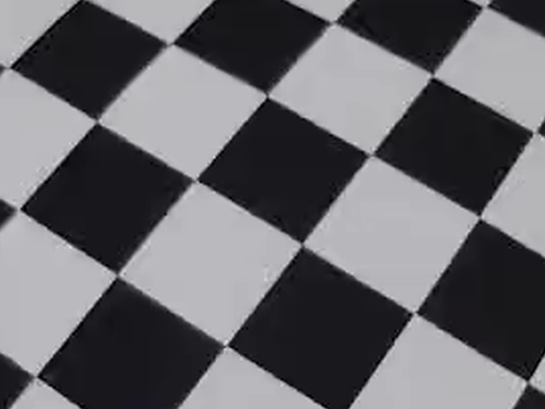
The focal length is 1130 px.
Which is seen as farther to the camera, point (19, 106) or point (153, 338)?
point (19, 106)

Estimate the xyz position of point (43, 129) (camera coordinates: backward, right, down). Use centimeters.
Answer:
(-18.2, -3.8, -1.3)

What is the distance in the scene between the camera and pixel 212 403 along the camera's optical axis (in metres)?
0.158

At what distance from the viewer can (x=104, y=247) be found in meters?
0.170

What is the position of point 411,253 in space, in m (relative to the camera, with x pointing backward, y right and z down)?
(-0.171, 0.021, 0.007)

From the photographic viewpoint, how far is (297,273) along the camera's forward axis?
0.553 ft

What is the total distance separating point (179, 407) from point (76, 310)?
22mm

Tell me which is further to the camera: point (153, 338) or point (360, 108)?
point (360, 108)

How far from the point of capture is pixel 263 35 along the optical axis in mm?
192

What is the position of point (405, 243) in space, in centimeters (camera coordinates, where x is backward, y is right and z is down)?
(-17.1, 2.0, 0.6)

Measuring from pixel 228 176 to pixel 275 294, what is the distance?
22mm

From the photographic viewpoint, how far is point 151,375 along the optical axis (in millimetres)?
160

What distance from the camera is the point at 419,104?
0.608 feet

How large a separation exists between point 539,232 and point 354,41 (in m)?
0.047

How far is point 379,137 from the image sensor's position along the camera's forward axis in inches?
7.15

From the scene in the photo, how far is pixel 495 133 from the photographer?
0.183m

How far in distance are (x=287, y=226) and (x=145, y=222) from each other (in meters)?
0.022

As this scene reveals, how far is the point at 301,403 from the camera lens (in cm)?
15.8

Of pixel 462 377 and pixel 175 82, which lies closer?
pixel 462 377

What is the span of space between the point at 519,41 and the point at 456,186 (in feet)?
0.111

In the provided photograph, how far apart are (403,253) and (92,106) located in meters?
0.057
